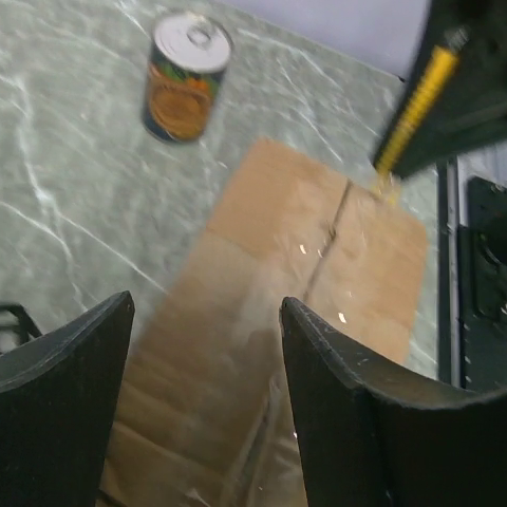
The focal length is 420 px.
The can on the left side of the tool? (yes/no) Yes
Along the tool's pointing axis, how far past the tip is the can? Answer in a sentence. Ignoring sideways offset, the can is ahead of the fingertips along the tool axis by 11.3 inches.
